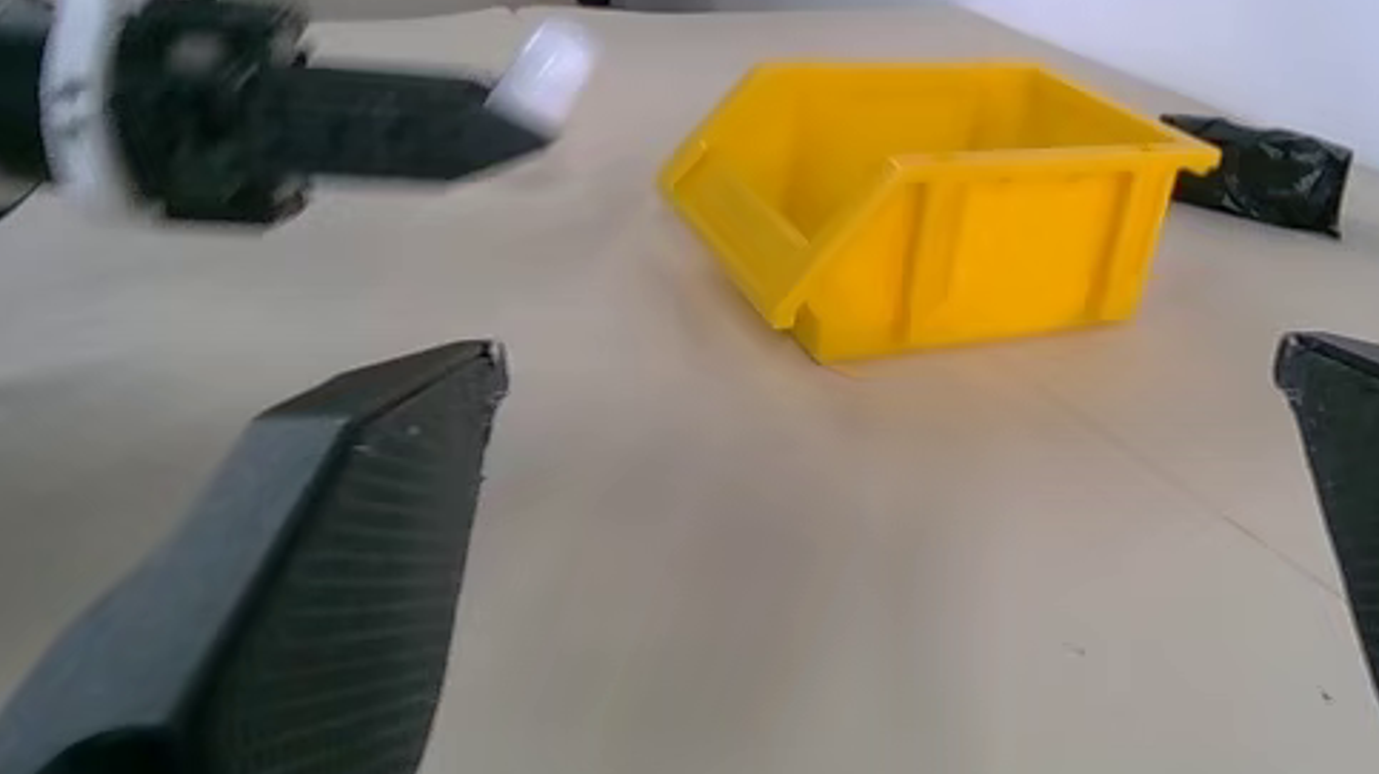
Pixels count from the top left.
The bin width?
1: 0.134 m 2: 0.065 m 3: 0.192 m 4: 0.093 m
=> 3
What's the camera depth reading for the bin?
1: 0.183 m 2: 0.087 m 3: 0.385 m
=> 3
